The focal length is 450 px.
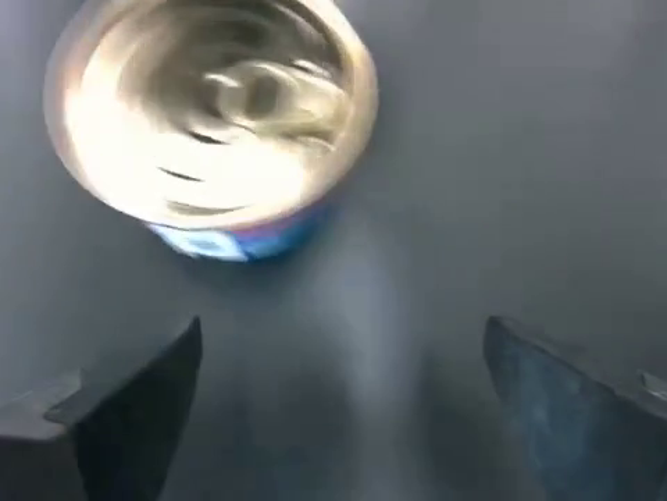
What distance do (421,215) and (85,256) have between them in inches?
4.66

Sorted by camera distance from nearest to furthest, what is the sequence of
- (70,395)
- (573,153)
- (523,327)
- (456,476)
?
(70,395), (523,327), (456,476), (573,153)

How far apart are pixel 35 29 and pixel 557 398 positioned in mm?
217

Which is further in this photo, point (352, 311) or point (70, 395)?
point (352, 311)

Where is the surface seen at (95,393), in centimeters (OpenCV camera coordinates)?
(-3.5, 2.1, 6.4)

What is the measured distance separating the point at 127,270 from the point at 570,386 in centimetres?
13.2

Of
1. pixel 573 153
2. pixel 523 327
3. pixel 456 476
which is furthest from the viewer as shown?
pixel 573 153

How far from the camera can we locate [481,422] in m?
0.145

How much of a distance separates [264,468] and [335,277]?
0.210ft

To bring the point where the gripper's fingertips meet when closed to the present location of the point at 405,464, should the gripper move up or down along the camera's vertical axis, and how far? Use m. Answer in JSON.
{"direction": "down", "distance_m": 0.046}

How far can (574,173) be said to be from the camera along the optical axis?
0.560ft

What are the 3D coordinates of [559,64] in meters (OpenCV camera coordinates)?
(0.089, -0.073, 0.184)

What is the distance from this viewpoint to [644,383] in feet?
0.242

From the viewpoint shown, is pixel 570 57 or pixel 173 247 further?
pixel 570 57

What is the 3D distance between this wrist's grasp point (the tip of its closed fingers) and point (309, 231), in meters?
0.054

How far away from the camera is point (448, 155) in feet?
0.556

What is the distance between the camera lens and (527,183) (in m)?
0.168

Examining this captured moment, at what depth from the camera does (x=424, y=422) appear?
144 millimetres

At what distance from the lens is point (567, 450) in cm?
8.1

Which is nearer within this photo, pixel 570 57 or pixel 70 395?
pixel 70 395

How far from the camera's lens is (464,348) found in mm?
151

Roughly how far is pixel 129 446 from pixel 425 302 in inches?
4.20

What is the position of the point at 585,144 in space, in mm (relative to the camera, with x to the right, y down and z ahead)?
(94, -40, 175)

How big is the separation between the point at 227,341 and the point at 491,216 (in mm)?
102

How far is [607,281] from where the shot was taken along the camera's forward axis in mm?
161

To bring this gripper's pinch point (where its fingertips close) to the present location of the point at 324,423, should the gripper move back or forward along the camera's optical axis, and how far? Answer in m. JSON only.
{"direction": "forward", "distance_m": 0.032}

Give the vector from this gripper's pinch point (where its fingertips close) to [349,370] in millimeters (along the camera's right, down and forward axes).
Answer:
(2, 19, 37)
